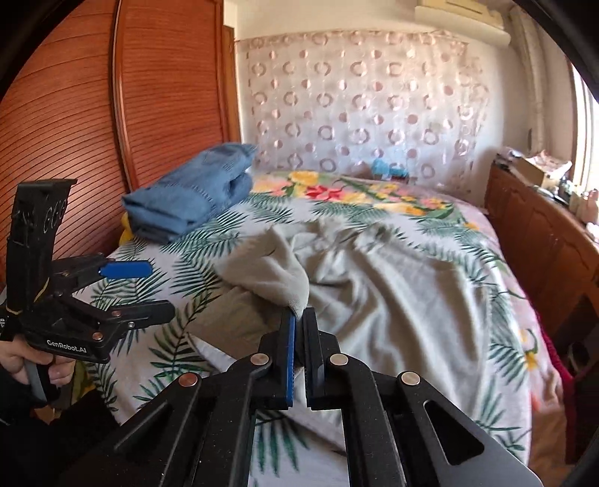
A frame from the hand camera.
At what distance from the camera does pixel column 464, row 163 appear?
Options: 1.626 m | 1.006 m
1.626 m
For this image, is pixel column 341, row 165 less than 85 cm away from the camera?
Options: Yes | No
No
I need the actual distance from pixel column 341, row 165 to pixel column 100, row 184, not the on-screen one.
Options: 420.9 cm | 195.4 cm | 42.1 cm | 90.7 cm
195.4 cm
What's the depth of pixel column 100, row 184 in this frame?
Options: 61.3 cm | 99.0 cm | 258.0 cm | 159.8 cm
61.3 cm
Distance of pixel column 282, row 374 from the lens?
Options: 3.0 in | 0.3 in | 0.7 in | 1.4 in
3.0 in
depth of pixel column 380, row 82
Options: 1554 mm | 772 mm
1554 mm
